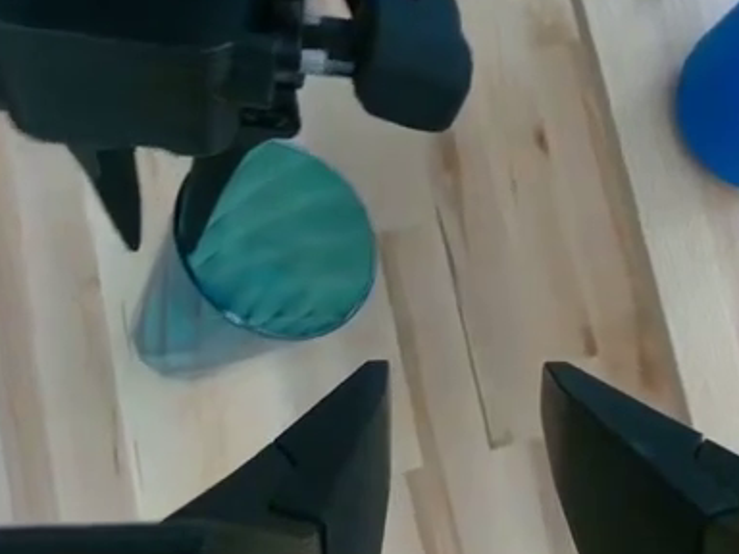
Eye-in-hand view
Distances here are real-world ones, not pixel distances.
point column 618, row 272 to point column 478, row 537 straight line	7.9 inches.
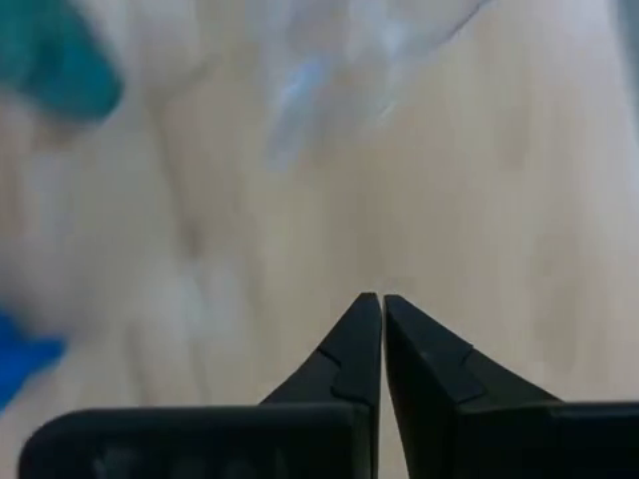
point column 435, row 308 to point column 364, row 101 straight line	8.1 inches.
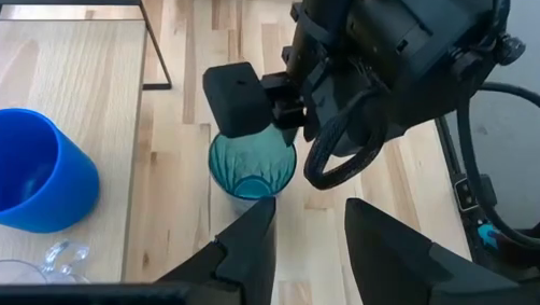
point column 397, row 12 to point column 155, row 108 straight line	17.6 inches.
